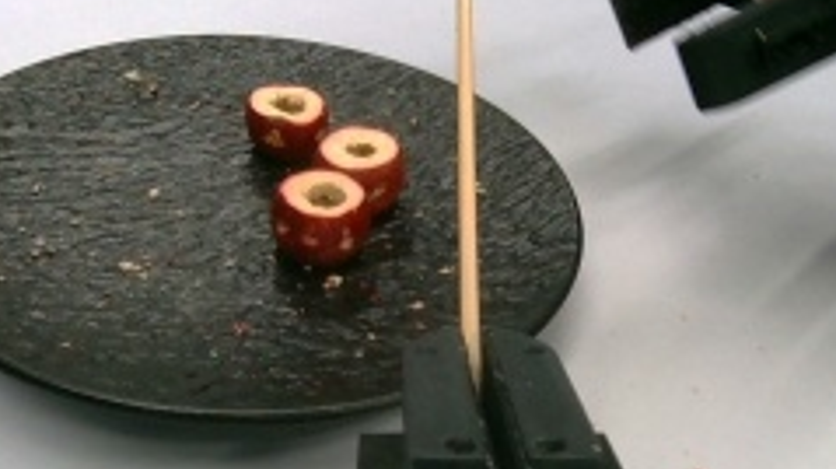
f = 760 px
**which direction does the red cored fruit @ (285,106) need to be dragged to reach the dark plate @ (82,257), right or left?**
Left

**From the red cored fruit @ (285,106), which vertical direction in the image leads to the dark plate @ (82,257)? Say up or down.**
Down

